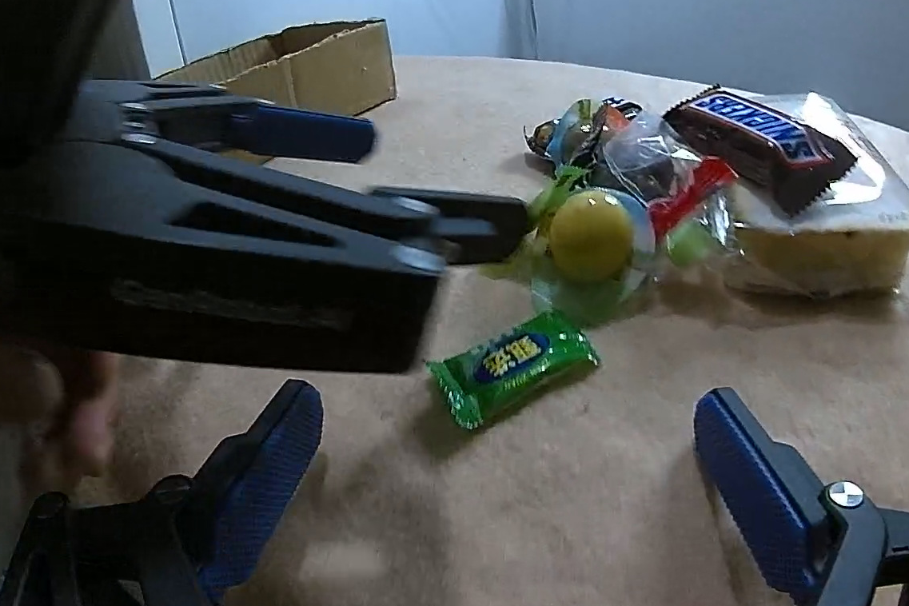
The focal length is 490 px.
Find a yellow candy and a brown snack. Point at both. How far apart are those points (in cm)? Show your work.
Yellow candy: pixel (592, 229), depth ~ 15.0 cm
Brown snack: pixel (774, 150), depth ~ 14.6 cm
Offset in the image plane ~ 7.0 cm
Depth offset = 15.0 - 14.6 = 0.4 cm
Total distance = sqrt(offset in the image plane**2 + depth offset**2) = sqrt(7.0**2 + 0.4**2) = 7.0 cm
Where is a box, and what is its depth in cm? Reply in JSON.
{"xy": [321, 67], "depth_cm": 30.1}
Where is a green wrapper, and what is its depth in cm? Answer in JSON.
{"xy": [499, 374], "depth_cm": 13.2}
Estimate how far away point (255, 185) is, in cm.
7.8
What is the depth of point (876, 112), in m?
0.585
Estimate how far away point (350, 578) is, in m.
0.090
